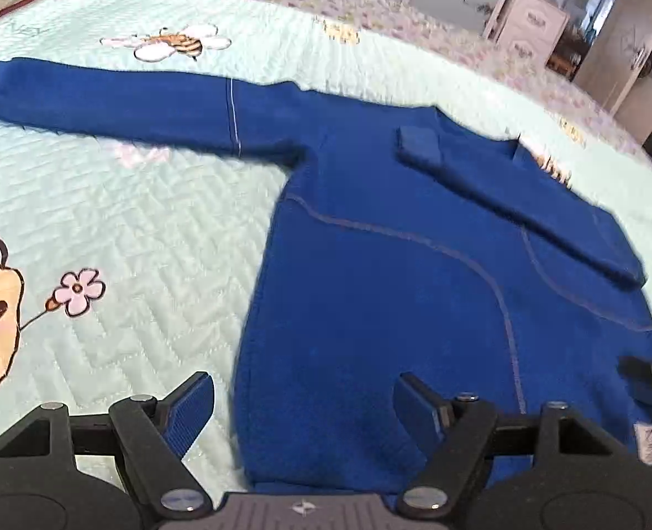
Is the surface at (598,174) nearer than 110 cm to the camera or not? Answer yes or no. Yes.
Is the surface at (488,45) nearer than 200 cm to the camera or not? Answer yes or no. Yes.
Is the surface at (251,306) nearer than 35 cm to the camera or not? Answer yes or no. Yes.
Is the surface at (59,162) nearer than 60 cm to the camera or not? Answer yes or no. Yes.
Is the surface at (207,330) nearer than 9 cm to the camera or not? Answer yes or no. No.
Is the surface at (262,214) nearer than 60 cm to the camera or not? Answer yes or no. Yes.
